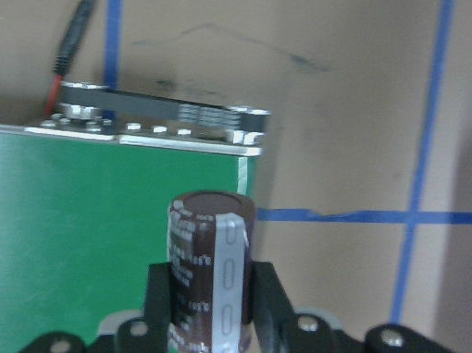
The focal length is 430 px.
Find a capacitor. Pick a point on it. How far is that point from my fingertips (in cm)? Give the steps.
Where the fingertips would meet: at (210, 288), depth ≈ 16.0 cm
Capacitor: at (211, 223), depth ≈ 12.8 cm
Forward = object depth - fingertip depth = 12.8 - 16.0 = -3.2 cm
Right of the fingertips ≈ -0.2 cm
Down from the fingertips ≈ -3.2 cm
Total distance = √(forward² + right² + down²) = √((-3.2)² + (-0.2)² + (-3.2)²) = 4.5 cm
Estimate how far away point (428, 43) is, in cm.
29.2
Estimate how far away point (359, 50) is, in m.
0.288
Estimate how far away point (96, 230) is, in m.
0.225
